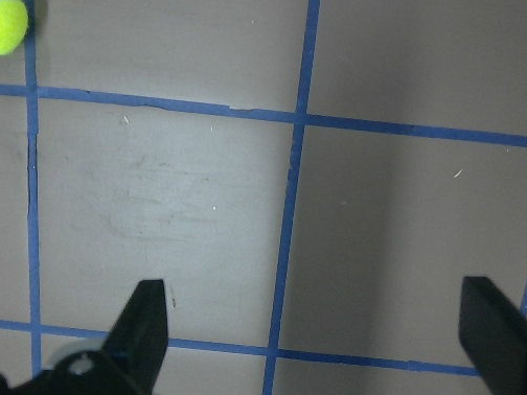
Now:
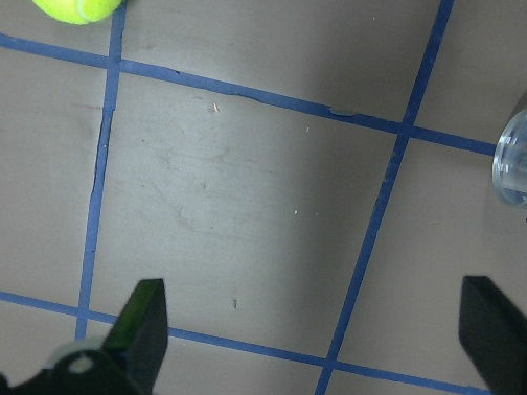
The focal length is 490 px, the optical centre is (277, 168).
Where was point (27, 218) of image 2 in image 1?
out of view
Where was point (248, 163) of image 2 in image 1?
[163, 167]
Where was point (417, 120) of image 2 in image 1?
[309, 108]
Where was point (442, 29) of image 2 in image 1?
[315, 24]
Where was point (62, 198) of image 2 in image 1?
[2, 219]
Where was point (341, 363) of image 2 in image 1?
[282, 350]
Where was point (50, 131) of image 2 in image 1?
out of view
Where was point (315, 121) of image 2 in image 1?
[217, 121]
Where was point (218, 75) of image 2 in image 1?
[123, 90]
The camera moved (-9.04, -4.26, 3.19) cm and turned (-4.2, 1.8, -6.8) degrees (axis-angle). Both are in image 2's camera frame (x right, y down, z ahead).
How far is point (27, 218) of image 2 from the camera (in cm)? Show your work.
Match in image 1: out of view, so can't triangulate
Estimated depth ≈ 42.9 cm
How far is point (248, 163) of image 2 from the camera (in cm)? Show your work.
Match in image 1: (163, 167)
Lens distortion: small
Corrected for the turn = (163, 167) rotated by (4.2, -1.8, 6.8) degrees = (149, 116)
Disparity in x = 149 − 248 = -99 px
Pixels from centre = 149 − 277 = -128 px
Depth = (focal length × move right − pixels from centre × move ahead) ÷ disparity = (490 × (-9.04) − (-128) × 3.19) ÷ (-99) = (-4429.6 − (-408.32)) ÷ (-99) = -4021.28 ÷ (-99) = 40.6 cm
